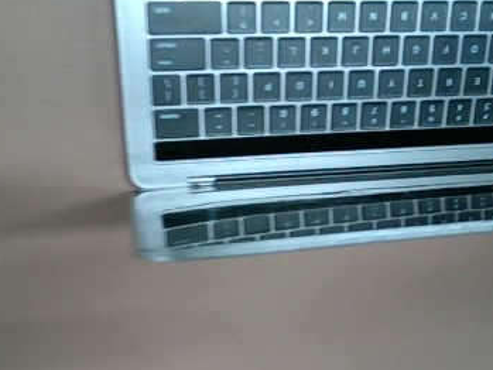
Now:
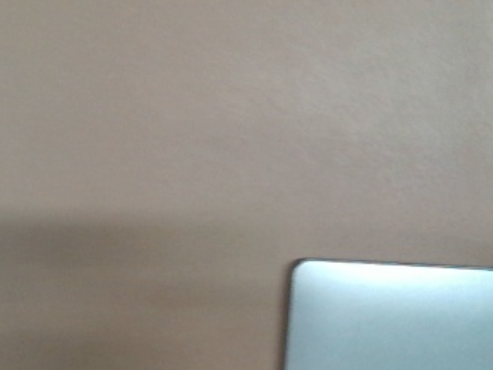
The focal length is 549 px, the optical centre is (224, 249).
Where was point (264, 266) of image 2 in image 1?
out of view
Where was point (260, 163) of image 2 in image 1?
out of view
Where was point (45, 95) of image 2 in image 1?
out of view
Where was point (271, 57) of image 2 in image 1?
out of view
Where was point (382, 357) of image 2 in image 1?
out of view
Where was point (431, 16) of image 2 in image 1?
out of view
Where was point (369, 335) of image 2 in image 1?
out of view
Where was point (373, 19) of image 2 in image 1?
out of view
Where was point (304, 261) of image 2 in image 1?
out of view
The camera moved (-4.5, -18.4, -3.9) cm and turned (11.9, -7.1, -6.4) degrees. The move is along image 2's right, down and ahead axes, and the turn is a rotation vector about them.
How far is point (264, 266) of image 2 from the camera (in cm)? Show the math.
Match in image 1: out of view, so can't triangulate
Depth ≈ 33.5 cm
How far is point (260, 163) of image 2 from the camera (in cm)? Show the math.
Match in image 1: out of view, so can't triangulate
Depth ≈ 32.6 cm
